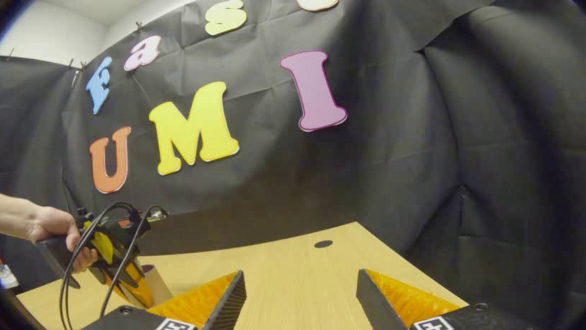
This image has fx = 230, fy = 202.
between the point at (460, 314) and the point at (275, 291) which is further from camera
a: the point at (275, 291) b: the point at (460, 314)
a

At what distance from the camera does the point at (315, 326) appear?
a: 452 mm b: 257 mm
b

I want to know how far the point at (332, 124) is from the camera.
a: 727 mm b: 1499 mm
a

I'd like the distance from the camera to the point at (127, 155).
a: 469 mm b: 817 mm
b

Tell me how far into the scene the point at (458, 316) sits, measured from the camera.
a: 57 mm b: 92 mm c: 35 mm
a

how far is the point at (332, 124) from the point at (330, 183) in real life
a: 105 mm b: 222 mm
b

How far is the point at (458, 316) located from the point at (315, 326)?
a: 157 mm b: 513 mm c: 929 mm d: 284 mm
d

I'm wondering how far the point at (275, 291) is from the point at (460, 314).
a: 191 mm b: 40 mm c: 87 mm d: 419 mm
d

